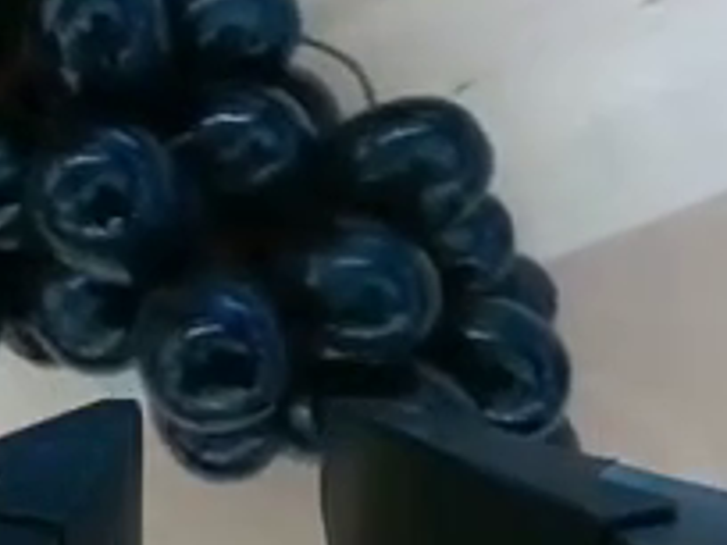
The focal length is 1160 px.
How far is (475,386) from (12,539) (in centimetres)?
9.2

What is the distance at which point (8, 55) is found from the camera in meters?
0.130

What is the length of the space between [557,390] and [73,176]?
0.065m

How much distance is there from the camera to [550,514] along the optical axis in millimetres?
70

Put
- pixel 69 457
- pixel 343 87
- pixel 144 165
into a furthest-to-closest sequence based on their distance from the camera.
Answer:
pixel 343 87 > pixel 144 165 > pixel 69 457

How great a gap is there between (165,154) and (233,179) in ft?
0.034

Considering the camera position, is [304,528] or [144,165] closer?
[144,165]

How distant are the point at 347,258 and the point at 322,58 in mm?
54

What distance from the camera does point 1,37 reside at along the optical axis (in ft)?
0.427

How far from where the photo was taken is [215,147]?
134 mm

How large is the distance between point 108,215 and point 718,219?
0.327 feet

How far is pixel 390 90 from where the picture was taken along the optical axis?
177mm

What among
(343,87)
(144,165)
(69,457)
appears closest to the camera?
(69,457)

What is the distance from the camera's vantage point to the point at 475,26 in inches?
6.96

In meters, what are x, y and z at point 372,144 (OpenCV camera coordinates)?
(0.000, -0.015, 0.139)

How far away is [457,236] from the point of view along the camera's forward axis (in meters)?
0.143

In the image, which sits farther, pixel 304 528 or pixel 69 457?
pixel 304 528

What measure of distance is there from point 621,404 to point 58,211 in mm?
101

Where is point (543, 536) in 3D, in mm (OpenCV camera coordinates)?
(10, 15, 71)

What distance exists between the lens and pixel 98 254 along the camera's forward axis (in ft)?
0.417

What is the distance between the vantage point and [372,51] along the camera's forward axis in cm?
17.6

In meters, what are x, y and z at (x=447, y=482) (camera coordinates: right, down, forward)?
(0.005, 0.014, 0.083)
